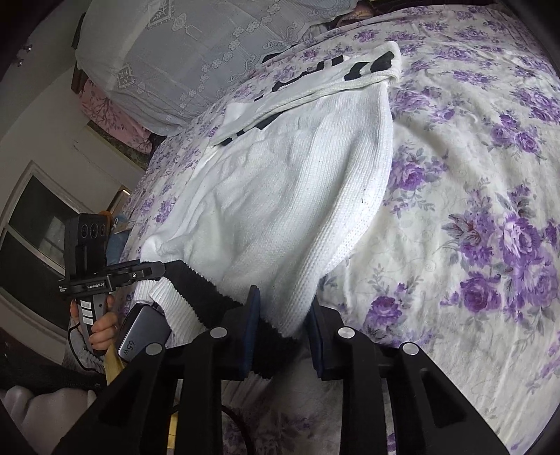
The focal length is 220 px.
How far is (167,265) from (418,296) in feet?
0.78

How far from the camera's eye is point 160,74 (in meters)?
0.67

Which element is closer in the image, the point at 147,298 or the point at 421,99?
the point at 421,99

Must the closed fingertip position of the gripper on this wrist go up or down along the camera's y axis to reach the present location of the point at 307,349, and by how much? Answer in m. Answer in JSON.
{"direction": "down", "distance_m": 0.020}

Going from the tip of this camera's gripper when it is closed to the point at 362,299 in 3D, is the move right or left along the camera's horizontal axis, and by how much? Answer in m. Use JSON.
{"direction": "right", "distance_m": 0.038}

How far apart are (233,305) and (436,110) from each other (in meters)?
0.21

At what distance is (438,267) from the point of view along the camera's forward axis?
0.258ft

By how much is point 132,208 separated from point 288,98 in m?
0.80

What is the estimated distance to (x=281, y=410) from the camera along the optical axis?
8.6cm

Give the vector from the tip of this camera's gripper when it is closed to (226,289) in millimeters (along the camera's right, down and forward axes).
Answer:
(-37, -3, 5)

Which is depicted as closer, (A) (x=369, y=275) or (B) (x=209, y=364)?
(B) (x=209, y=364)

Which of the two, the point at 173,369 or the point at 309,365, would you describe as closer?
the point at 173,369

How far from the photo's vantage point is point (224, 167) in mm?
257

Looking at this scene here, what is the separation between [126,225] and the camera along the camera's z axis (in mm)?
526

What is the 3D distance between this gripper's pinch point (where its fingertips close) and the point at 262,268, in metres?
0.02

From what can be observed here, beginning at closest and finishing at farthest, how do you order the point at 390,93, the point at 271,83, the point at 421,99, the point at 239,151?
the point at 421,99 < the point at 390,93 < the point at 239,151 < the point at 271,83

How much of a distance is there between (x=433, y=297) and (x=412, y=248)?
2.7 centimetres

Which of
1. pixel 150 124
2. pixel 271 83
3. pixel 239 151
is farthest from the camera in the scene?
pixel 150 124

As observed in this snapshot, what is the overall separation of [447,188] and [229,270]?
146 millimetres

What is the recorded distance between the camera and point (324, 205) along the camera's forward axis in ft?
0.44

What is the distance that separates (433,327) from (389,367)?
27 mm

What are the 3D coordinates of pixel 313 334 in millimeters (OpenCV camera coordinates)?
(14, 41, 85)

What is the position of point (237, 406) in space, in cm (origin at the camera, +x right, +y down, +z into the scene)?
(-2.7, 10.3, 10.0)

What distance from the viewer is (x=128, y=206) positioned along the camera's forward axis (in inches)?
33.93

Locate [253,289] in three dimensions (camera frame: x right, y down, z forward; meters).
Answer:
(-0.015, 0.028, 0.113)

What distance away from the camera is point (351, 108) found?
176 mm

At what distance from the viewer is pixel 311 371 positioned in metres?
0.09
